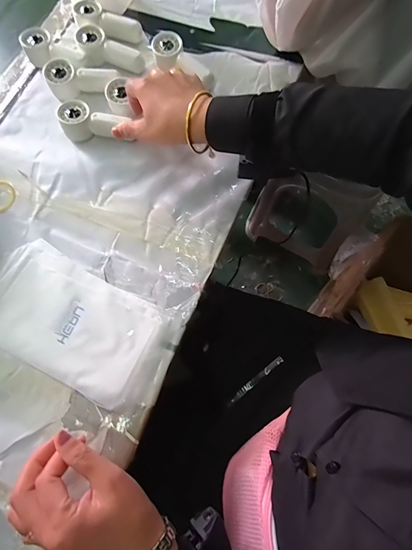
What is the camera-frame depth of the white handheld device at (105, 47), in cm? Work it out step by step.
Edges: (76, 32), (142, 73)
True size across the line of sight: about 12.2 cm
Size in the image = sqrt((142 - 76)^2 + (73 - 32)^2) = 78 px
Focal length: about 310 px
Distance = focal length * true size / size in the image = 310 * 12.2 / 78 = 48.5 cm
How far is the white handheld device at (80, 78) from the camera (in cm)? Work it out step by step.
Edges: (43, 65), (111, 80)
True size across the line of sight: about 10.6 cm
Size in the image = sqrt((111 - 43)^2 + (80 - 65)^2) = 70 px
Distance = focal length * true size / size in the image = 310 * 10.6 / 70 = 46.9 cm
